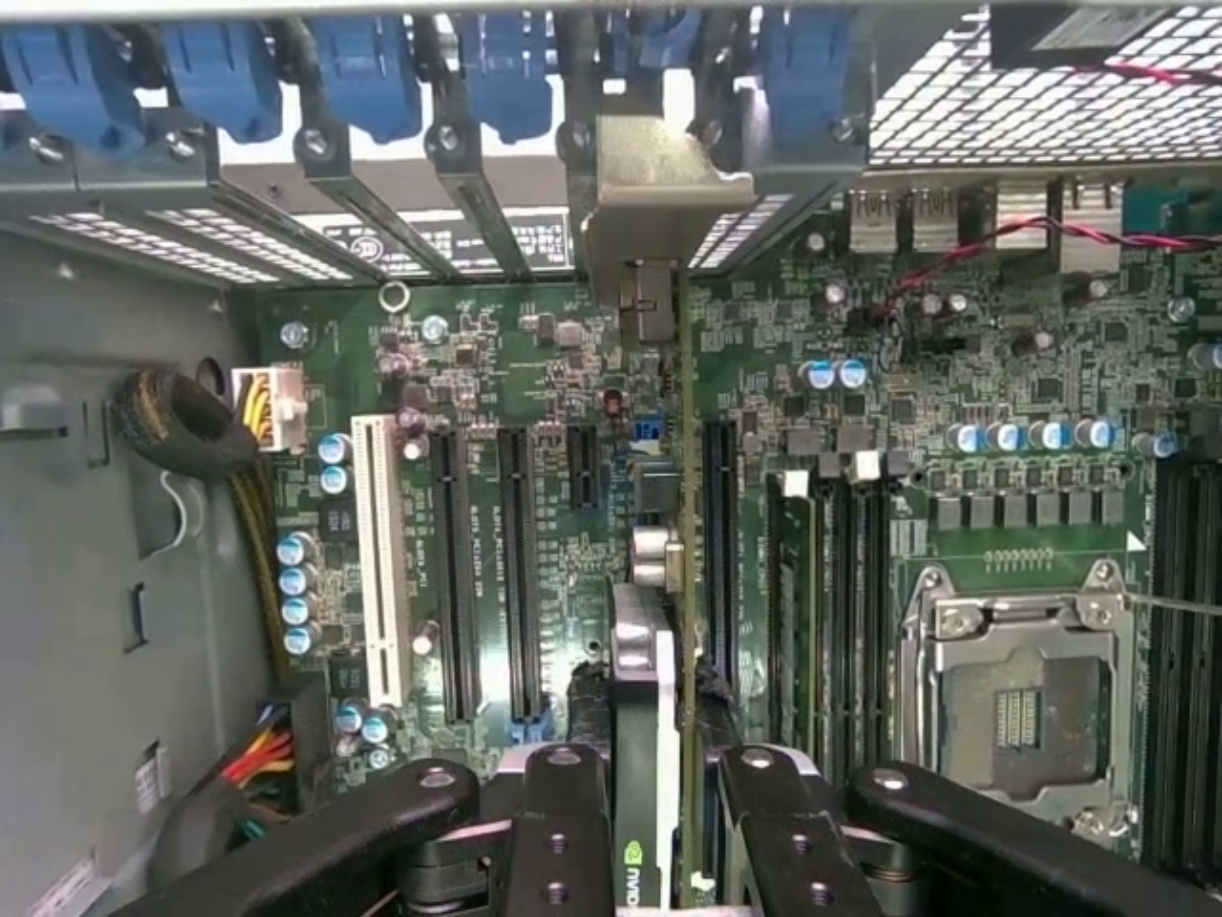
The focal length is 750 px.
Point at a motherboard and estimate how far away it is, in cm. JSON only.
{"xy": [927, 476], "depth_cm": 23.3}
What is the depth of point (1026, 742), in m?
0.24
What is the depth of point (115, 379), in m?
0.17
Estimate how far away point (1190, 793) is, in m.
0.24
